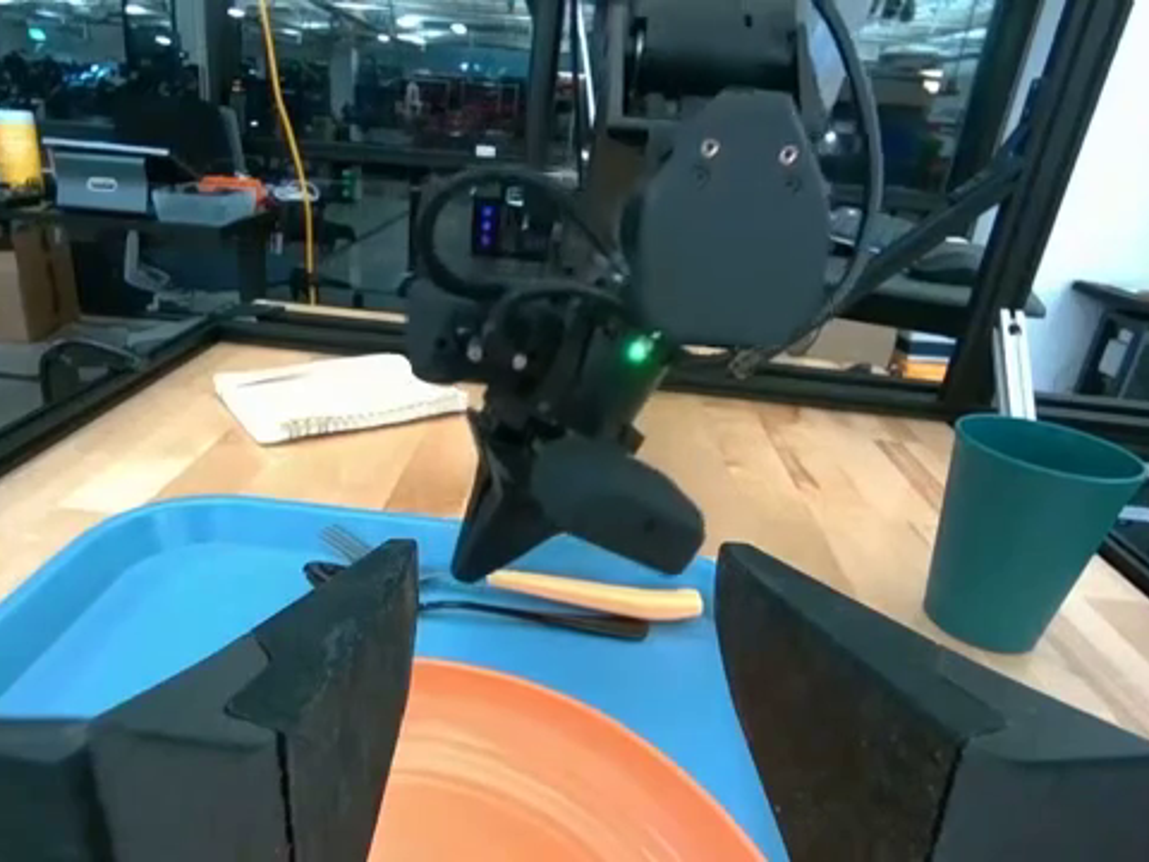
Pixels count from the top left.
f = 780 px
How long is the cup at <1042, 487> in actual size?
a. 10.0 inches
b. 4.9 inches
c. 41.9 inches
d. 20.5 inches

b

